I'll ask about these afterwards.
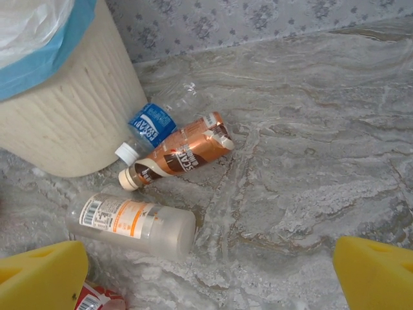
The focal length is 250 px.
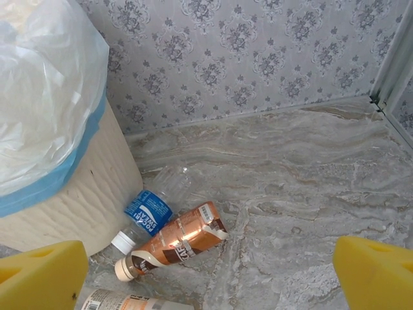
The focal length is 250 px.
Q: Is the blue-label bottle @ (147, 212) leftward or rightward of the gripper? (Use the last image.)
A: Left.
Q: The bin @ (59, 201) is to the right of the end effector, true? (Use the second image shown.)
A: No.
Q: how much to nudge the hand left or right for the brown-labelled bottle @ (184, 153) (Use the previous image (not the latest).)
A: Left: 3.0cm.
